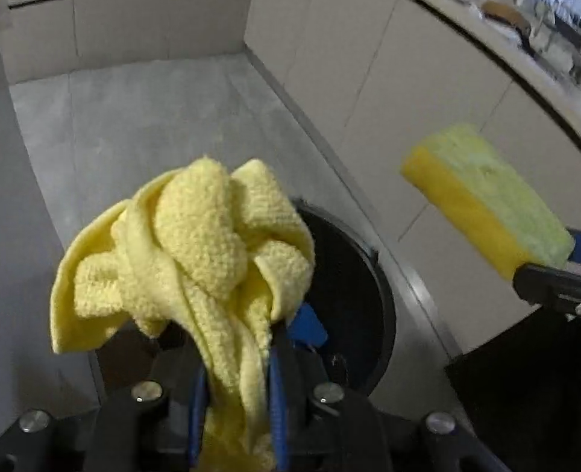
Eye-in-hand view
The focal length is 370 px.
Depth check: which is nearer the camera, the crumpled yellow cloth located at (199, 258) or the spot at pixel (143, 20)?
crumpled yellow cloth located at (199, 258)
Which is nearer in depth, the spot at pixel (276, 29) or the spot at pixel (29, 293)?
spot at pixel (29, 293)
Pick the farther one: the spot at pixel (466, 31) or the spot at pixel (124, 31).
spot at pixel (124, 31)
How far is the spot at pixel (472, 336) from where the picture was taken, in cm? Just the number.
99.9
